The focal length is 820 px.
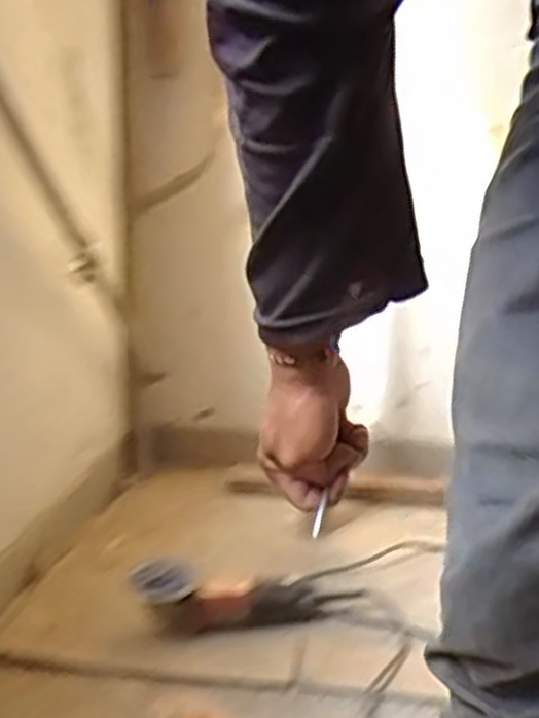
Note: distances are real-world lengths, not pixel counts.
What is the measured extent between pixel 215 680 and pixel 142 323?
86.7 cm

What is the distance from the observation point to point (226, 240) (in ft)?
6.17

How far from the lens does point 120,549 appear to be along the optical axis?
1.34 m

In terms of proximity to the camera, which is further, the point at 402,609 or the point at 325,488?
the point at 402,609

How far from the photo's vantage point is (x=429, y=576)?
4.087 ft

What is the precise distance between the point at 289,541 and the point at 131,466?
467 mm

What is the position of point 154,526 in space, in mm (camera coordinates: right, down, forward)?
(-205, 300, 1453)

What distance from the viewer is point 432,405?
174.4cm

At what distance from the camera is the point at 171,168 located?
1.52 meters

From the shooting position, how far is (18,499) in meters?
1.21

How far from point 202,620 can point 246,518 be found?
1.337ft

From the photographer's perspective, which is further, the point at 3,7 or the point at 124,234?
the point at 124,234

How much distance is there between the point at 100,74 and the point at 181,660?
101.4cm

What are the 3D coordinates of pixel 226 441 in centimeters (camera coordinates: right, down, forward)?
(-9.9, 19.5, 190.7)

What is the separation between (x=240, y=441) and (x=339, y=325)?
1.41 m

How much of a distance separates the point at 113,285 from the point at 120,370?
16.6 centimetres

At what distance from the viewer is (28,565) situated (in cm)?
122.2

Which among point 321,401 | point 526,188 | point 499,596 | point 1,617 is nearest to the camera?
point 499,596

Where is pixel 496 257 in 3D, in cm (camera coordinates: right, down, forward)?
(10.8, -4.8, 39.1)

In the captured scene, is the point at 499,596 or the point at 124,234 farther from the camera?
the point at 124,234

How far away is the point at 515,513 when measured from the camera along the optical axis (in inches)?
13.40

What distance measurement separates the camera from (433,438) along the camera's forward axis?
1.74m

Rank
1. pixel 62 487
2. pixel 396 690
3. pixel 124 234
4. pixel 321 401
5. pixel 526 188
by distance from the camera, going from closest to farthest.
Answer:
1. pixel 526 188
2. pixel 321 401
3. pixel 396 690
4. pixel 62 487
5. pixel 124 234
